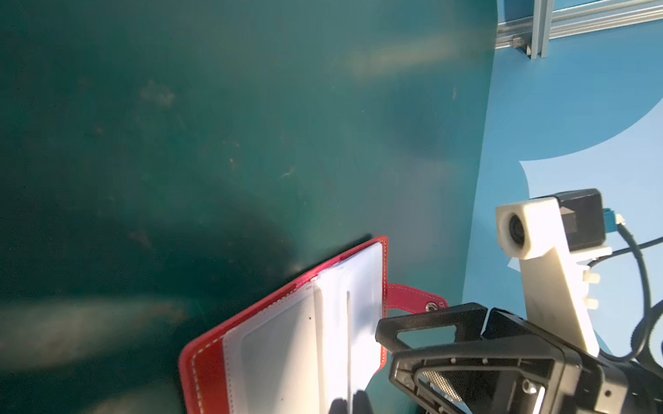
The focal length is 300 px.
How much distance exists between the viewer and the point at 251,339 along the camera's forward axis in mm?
116

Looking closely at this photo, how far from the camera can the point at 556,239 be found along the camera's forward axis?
147 mm

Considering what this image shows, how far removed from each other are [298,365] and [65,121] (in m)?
0.121

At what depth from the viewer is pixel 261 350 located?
0.121 m

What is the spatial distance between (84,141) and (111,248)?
25mm

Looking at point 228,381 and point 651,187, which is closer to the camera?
point 228,381

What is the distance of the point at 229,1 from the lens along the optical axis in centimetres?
10.2

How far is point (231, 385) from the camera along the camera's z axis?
0.356ft

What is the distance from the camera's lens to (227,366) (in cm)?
10.7

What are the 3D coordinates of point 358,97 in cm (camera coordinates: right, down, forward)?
(1.6, -5.8, 17.2)

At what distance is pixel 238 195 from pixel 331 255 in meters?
0.071

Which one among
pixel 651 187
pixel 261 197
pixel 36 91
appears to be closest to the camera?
pixel 36 91

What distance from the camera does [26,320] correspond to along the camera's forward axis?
68 mm

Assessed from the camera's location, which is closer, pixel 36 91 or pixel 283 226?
pixel 36 91

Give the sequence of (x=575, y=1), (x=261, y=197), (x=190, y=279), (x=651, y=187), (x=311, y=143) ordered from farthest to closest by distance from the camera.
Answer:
1. (x=575, y=1)
2. (x=651, y=187)
3. (x=311, y=143)
4. (x=261, y=197)
5. (x=190, y=279)

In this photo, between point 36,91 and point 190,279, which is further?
point 190,279

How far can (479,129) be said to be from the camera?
529mm

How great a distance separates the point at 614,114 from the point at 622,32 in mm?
137

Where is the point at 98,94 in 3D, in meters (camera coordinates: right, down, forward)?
(-0.055, -0.025, 0.076)

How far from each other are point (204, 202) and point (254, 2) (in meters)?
0.068

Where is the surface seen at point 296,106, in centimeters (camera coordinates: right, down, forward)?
(-1.5, -4.0, 13.1)

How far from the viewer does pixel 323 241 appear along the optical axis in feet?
0.522

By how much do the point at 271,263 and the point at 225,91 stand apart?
0.213ft
